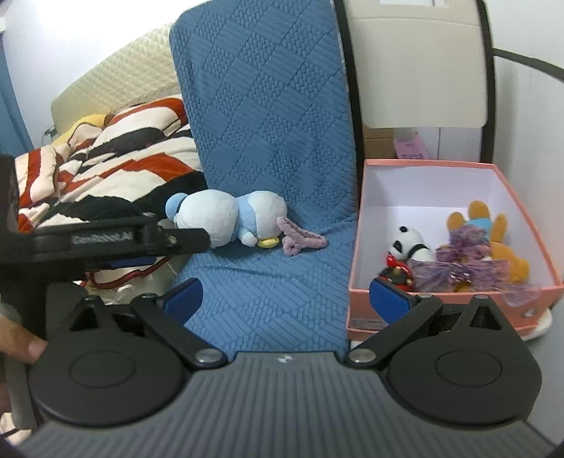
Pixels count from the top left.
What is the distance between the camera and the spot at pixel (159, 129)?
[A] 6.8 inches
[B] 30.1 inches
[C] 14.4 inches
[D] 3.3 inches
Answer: B
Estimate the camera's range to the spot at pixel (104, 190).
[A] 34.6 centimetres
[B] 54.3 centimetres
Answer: B
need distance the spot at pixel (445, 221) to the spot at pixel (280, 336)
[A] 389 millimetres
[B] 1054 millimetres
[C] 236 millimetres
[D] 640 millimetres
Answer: A
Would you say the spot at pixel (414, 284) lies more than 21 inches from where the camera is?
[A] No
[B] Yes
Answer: A
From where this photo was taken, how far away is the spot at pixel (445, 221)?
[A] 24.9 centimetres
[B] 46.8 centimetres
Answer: B
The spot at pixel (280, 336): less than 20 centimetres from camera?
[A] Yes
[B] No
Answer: B
